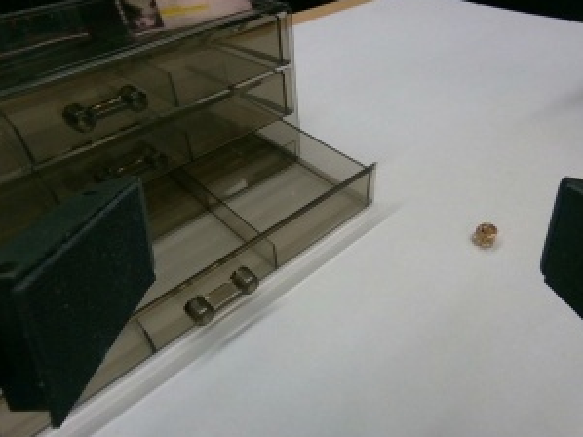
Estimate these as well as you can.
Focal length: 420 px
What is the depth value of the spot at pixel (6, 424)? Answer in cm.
15.9
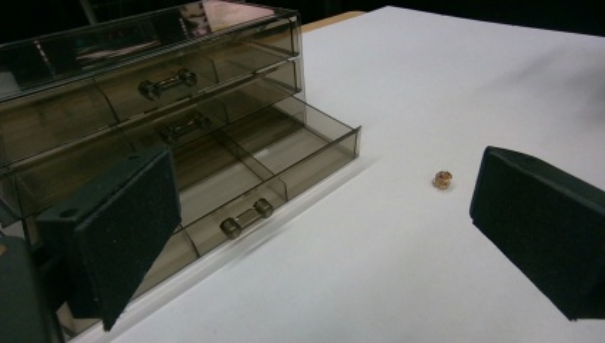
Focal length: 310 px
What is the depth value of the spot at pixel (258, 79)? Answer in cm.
24.8
